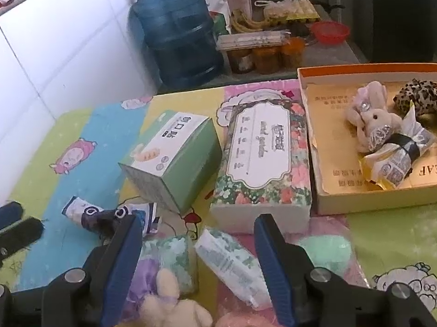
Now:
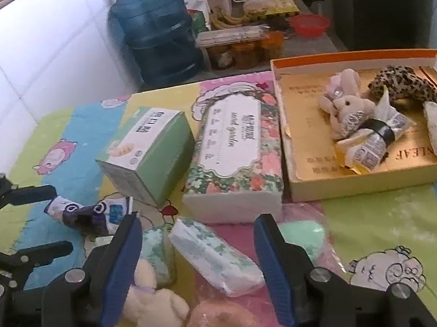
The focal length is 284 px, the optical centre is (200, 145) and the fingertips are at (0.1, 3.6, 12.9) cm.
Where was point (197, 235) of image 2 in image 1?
[225, 247]
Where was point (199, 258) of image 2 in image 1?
[227, 270]
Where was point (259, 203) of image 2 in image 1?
[288, 215]
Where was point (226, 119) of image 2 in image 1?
[255, 128]
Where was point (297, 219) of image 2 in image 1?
[322, 233]
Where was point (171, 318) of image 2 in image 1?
out of view
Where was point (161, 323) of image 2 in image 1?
out of view
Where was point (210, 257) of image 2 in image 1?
[238, 270]
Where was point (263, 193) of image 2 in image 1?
[292, 206]
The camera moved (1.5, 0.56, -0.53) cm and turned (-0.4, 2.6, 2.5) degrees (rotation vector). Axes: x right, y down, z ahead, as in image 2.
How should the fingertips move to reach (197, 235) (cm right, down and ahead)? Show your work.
Same point in image 1: (225, 247)
Lens distortion: too large to triangulate
Depth by eye ≈ 21.1 cm
Right of the camera ≈ -0.2 cm
Down from the camera ≈ 7.0 cm
Offset = (right, down, depth) - fingertips = (-0.2, 7.0, 21.1) - (0.1, 3.6, 12.9) = (-0.3, 3.4, 8.2) cm
Between the fingers? no
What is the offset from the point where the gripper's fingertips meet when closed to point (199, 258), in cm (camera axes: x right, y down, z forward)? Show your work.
Same point in image 1: (227, 270)
Lens distortion: too large to triangulate
Depth by eye ≈ 19.8 cm
Right of the camera ≈ 0.0 cm
Down from the camera ≈ 8.3 cm
Offset = (right, down, depth) - fingertips = (0.0, 8.3, 19.8) - (0.1, 3.6, 12.9) = (-0.1, 4.7, 6.9) cm
Between the fingers? no
